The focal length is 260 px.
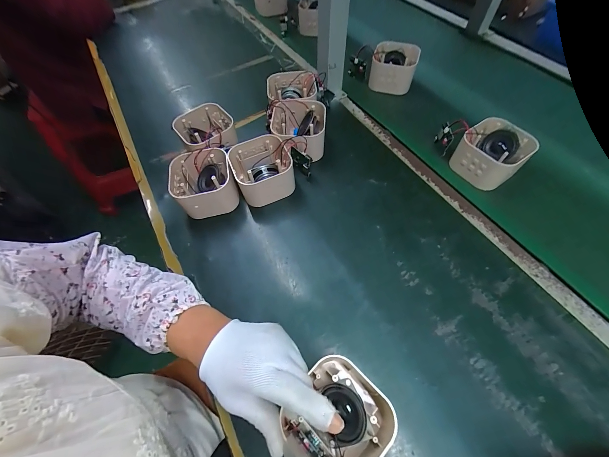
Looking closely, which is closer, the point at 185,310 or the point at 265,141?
the point at 185,310

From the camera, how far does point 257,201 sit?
0.415 metres

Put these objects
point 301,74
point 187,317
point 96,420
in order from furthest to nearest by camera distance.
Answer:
point 301,74 → point 187,317 → point 96,420

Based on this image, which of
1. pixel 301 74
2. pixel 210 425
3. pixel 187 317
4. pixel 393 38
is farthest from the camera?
pixel 393 38

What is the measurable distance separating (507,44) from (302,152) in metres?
0.632

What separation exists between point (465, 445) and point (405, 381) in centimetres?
7.4

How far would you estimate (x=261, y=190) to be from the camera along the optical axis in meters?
0.397

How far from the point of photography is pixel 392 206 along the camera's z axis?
406 millimetres

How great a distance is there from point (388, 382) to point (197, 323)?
22.8 centimetres

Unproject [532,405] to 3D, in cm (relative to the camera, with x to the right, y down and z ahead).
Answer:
(24.1, 18.7, 28.0)

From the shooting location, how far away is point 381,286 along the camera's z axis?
0.350 metres

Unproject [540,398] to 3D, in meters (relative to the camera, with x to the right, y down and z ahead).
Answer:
(0.252, 0.182, 0.283)

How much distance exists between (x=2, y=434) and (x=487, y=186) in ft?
1.857

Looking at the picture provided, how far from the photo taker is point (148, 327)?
29.3cm

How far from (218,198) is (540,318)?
0.441m

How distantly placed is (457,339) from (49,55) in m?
1.146

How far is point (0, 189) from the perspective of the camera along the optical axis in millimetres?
1089

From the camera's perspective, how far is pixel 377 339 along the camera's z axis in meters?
0.326

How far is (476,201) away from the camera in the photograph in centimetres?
43.4

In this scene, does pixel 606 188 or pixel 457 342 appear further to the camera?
pixel 606 188

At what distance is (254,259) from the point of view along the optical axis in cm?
38.1

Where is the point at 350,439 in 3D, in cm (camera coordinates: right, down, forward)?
(4.3, 19.6, 24.6)

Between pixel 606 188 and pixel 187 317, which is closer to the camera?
pixel 187 317
